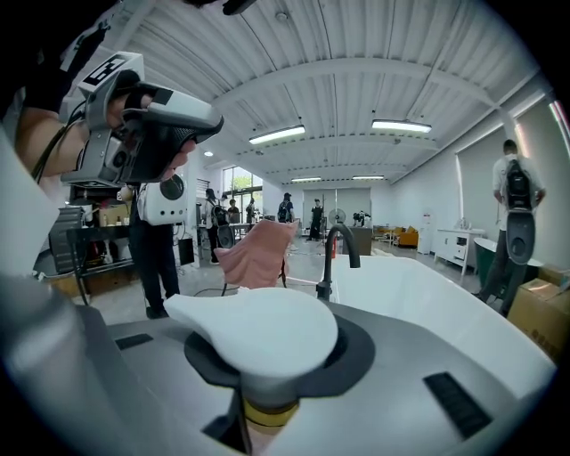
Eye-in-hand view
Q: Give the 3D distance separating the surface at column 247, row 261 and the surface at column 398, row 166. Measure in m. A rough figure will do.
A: 5.4 m
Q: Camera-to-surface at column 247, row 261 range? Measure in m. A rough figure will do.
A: 1.0 m
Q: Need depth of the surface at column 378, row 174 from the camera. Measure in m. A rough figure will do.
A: 4.1 m
